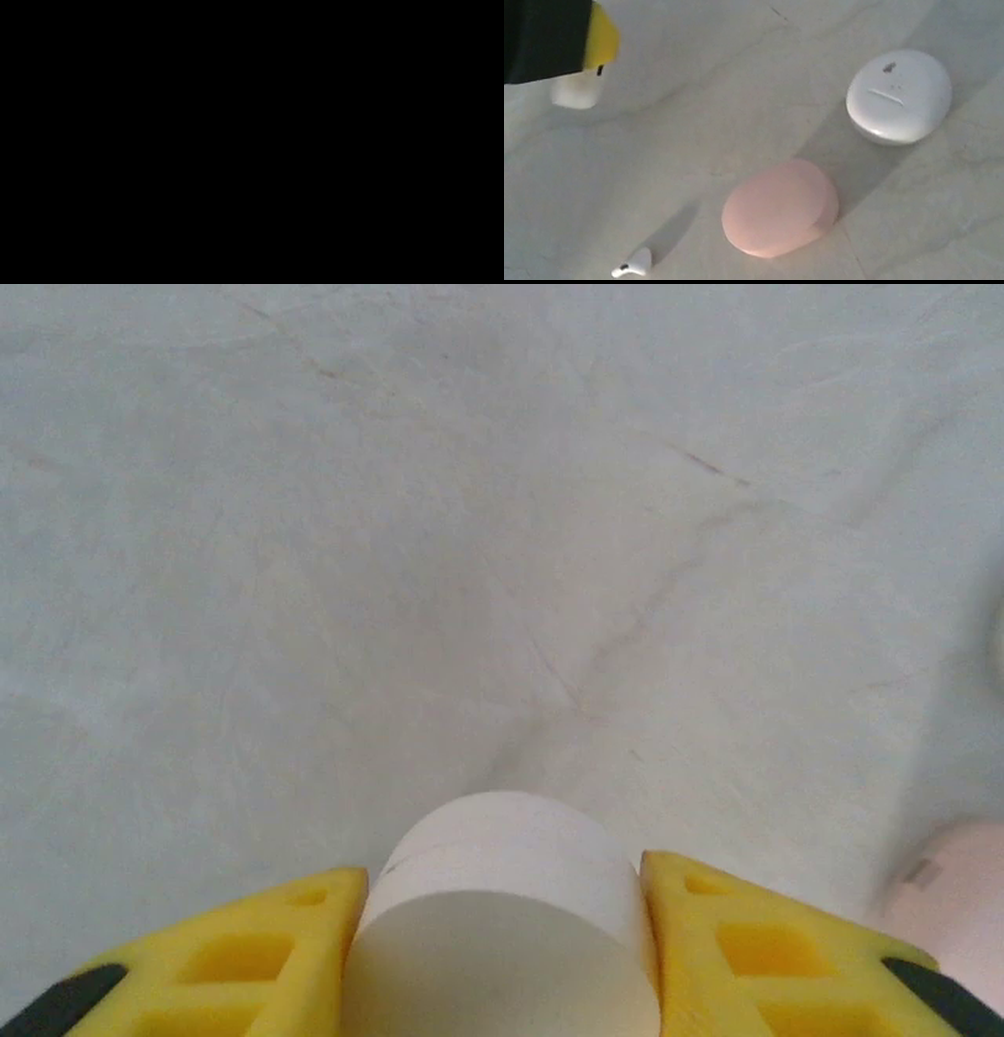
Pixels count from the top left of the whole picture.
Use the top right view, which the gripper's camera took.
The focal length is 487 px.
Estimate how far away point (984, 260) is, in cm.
20.8
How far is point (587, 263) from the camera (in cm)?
33.1
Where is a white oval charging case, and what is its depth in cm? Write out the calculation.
Location: (899, 96)
Opposite edges: (846, 97), (951, 97)
Size in pixels = 951 - 846 = 105 px
True size ~ 4.9 cm
Distance from the camera = focal length * true size / size in pixels = 487 * 4.9 / 105 = 22.7 cm
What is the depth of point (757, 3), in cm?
32.8
